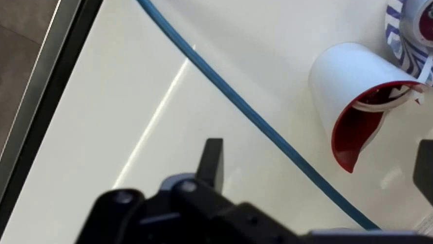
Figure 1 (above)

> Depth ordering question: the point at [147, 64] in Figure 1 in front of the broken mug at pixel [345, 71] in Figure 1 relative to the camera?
nope
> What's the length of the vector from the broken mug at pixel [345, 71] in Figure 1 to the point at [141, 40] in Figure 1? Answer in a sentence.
I get 18.5 centimeters.
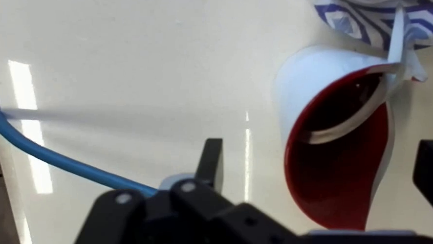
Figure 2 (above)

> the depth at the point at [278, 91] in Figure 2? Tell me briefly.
Roughly 24.1 centimeters from the viewpoint.
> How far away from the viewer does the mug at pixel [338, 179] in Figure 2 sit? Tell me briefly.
Depth: 20.6 centimeters.
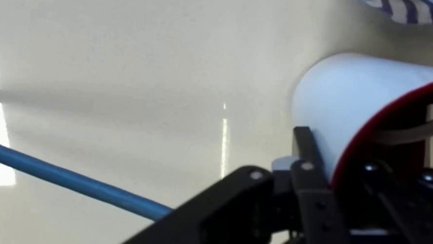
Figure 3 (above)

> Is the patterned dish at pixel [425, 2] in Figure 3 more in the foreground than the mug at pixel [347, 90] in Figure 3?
nope
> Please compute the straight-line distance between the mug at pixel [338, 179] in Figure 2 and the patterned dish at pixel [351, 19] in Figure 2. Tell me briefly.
Estimated: 9.7 centimeters.
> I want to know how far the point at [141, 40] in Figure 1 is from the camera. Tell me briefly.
About 33.8 centimeters.
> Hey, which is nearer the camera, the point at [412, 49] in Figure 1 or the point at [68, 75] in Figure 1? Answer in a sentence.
The point at [412, 49] in Figure 1 is in front.
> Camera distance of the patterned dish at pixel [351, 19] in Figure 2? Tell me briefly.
21.1 centimeters, roughly.
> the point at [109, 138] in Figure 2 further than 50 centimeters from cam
nope
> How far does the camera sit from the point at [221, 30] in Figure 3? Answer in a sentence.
Its depth is about 21.5 centimeters.
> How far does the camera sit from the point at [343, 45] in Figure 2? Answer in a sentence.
I'd estimate 25.4 centimeters.
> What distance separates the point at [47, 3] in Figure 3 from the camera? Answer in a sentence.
Its depth is about 20.6 centimeters.
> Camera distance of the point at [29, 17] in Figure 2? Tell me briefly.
25.1 centimeters or so.
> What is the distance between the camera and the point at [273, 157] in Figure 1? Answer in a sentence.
I'd estimate 40.9 centimeters.
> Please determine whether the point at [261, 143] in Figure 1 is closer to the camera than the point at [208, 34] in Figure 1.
nope
